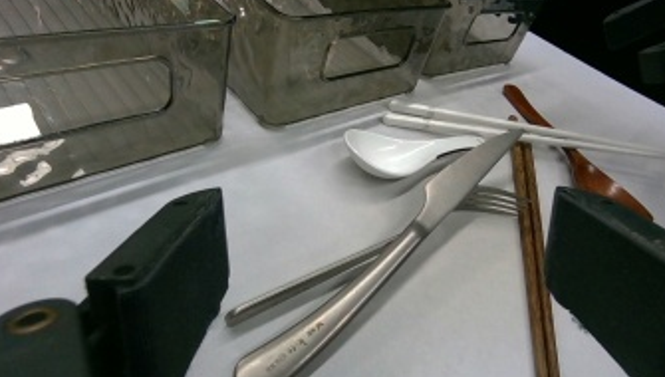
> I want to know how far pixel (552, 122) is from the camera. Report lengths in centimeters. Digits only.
38.6
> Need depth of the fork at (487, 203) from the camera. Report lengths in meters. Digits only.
0.276
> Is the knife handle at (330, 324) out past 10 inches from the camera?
no
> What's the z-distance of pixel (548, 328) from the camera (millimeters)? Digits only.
209
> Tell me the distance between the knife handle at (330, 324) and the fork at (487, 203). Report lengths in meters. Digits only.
0.146
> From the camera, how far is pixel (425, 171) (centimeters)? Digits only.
28.8
